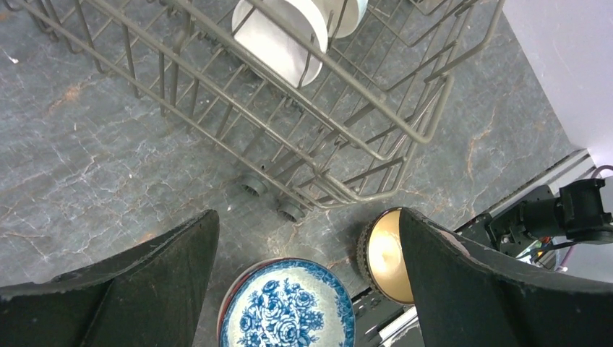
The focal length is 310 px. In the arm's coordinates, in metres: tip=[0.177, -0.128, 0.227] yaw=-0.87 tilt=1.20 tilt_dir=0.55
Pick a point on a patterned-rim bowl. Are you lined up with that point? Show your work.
Patterned-rim bowl: pixel (290, 310)
Going straight down, the gripper lands at: (234, 243)
Gap right in the picture ≈ 0.051 m
Gap up in the picture ≈ -0.067 m
Picture right, in the arm's axes = (cos(yaw), sin(yaw)) = (cos(-0.87), sin(-0.87)) = (0.645, -0.764)
Picture up, in the arm's axes = (-sin(yaw), cos(yaw)) = (0.764, 0.645)
Move = gap right * picture right + gap up * picture up = 0.051 * (0.645, -0.764) + (-0.067) * (0.764, 0.645) = (-0.018, -0.082) m
New position = tip + move = (0.177, -0.128) + (-0.018, -0.082) = (0.159, -0.210) m
Distance to move = sqrt((-0.018)^2 + (-0.082)^2) = 0.084 m
Lined up (within 0.02 m)? 0.084 >= 0.02, so no
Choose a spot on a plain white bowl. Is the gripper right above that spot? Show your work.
Plain white bowl: pixel (262, 37)
Going straight down, the gripper lands at: (234, 243)
Gap right in the picture ≈ 0.008 m
Gap up in the picture ≈ 0.228 m
Picture right, in the arm's axes = (cos(yaw), sin(yaw)) = (cos(-0.87), sin(-0.87)) = (0.645, -0.764)
Picture up, in the arm's axes = (-sin(yaw), cos(yaw)) = (0.764, 0.645)
Move = gap right * picture right + gap up * picture up = 0.008 * (0.645, -0.764) + 0.228 * (0.764, 0.645) = (0.179, 0.141) m
New position = tip + move = (0.177, -0.128) + (0.179, 0.141) = (0.356, 0.013) m
Distance to move = sqrt(0.179^2 + 0.141^2) = 0.228 m
Lined up (within 0.02 m)? 0.228 >= 0.02, so no
